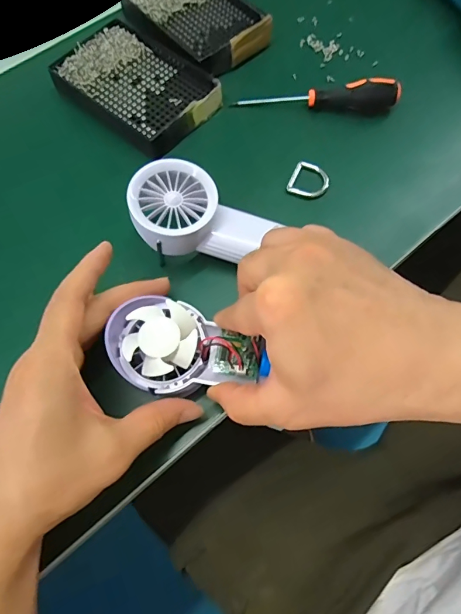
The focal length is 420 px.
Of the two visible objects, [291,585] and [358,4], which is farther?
[358,4]

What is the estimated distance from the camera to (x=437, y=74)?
0.398 m

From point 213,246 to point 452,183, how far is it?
0.733 ft

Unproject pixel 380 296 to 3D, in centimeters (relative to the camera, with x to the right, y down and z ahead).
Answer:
(7.0, -0.5, 19.5)

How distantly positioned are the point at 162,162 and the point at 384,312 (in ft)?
0.637

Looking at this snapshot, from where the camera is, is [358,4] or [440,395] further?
[358,4]

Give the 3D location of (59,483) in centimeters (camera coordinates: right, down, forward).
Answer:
(-8.6, 8.8, 20.9)

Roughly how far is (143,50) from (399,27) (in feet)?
0.834

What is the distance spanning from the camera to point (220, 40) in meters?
0.401

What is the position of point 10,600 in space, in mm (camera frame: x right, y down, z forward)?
(-108, 144, 204)

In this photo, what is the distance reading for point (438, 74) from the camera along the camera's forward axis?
0.398 meters

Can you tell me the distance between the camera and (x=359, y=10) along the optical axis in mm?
428

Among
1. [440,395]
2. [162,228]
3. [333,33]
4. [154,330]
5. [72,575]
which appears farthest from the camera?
[72,575]

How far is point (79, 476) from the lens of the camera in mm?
213

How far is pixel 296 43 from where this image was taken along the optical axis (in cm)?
41.9

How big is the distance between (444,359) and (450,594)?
0.788 feet

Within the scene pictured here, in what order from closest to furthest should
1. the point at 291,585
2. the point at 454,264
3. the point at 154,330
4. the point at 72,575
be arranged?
the point at 154,330, the point at 291,585, the point at 454,264, the point at 72,575

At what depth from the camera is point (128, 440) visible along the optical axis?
0.232 metres

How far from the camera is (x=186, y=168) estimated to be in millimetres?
301

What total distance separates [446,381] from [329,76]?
33.4cm

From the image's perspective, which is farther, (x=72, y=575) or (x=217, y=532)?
(x=72, y=575)

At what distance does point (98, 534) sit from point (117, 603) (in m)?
0.145

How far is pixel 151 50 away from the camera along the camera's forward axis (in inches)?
15.51
